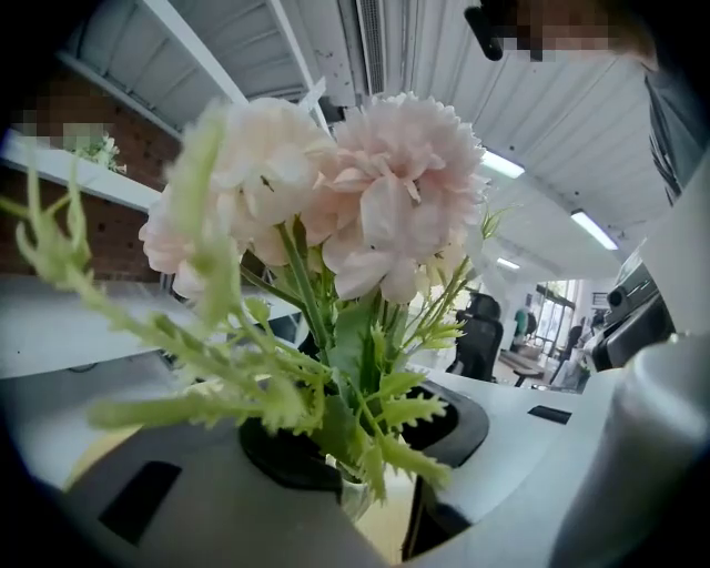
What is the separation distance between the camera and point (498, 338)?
2.507 feet

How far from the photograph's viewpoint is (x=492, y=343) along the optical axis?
2.651 ft

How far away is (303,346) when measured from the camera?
89.1 cm

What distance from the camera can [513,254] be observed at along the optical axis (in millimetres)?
2998
